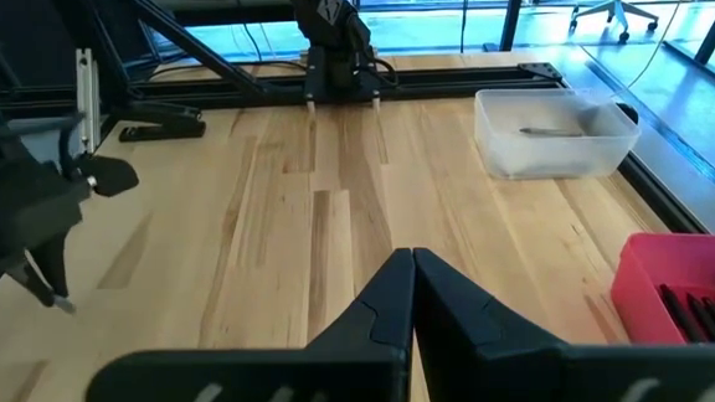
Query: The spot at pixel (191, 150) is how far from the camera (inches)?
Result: Roughly 23.0 in from the viewpoint.
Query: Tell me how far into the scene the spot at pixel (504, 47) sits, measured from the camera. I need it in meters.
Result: Approximately 2.631 m.
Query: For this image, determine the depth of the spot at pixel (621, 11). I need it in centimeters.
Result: 306.3 cm or so.
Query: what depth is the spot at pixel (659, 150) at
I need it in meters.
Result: It's 1.964 m away.
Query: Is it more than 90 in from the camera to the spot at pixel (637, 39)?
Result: Yep.
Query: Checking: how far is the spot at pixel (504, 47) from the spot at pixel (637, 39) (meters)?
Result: approx 1.329 m
